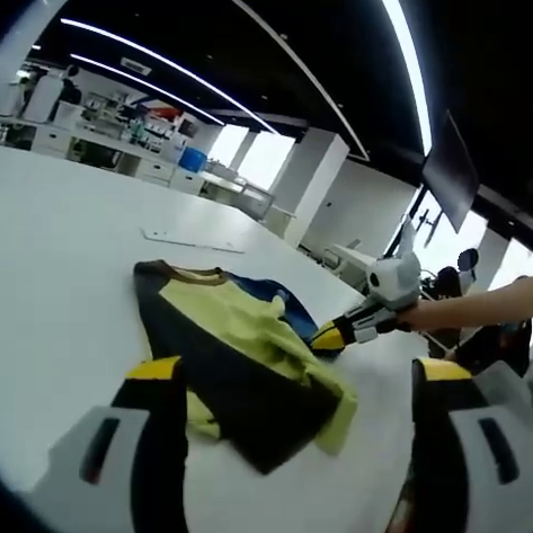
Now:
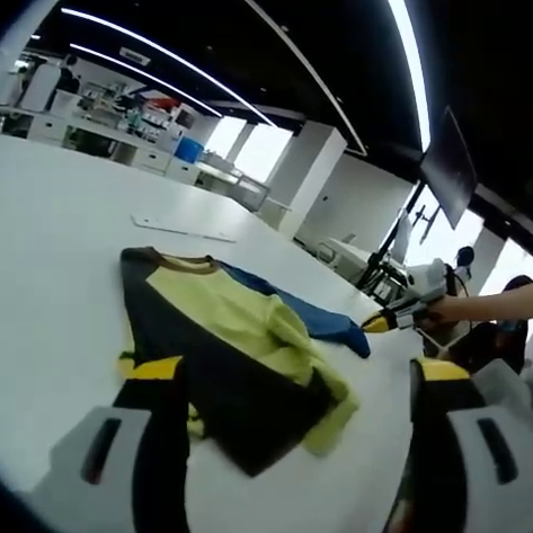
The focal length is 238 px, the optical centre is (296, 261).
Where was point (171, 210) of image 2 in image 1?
[178, 221]
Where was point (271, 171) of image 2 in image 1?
[274, 179]
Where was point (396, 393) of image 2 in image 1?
[400, 396]
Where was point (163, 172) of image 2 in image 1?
[168, 183]
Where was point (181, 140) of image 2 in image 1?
[185, 149]
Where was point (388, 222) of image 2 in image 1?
[392, 227]
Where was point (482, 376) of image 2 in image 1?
[484, 377]
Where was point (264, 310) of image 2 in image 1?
[271, 318]
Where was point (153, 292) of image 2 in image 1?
[167, 305]
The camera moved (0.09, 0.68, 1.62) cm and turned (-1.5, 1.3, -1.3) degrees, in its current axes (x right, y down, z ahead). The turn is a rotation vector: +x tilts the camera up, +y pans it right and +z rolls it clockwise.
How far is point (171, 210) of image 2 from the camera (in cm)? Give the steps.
Match in image 1: (178, 221)
Lens distortion: too large to triangulate
Estimated depth ≈ 57.5 cm
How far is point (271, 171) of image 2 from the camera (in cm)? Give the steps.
Match in image 1: (274, 179)
Lens distortion: small
With the camera's turn undone = (274, 179) rotated by (1.5, -1.3, 1.3) degrees = (270, 171)
Shift in x = 270 − 271 = -1 px, too small to triangulate
Estimated depth ≈ 551.0 cm
